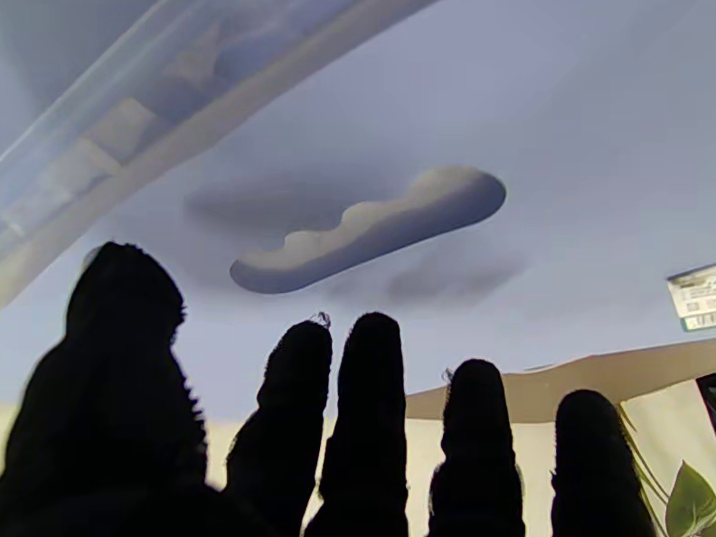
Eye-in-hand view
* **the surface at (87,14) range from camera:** 0.11 m
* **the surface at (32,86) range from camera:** 0.12 m
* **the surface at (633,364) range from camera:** 0.34 m
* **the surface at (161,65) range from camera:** 0.11 m
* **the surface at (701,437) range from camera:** 0.57 m
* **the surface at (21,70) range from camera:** 0.12 m
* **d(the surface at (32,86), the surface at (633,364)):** 0.36 m
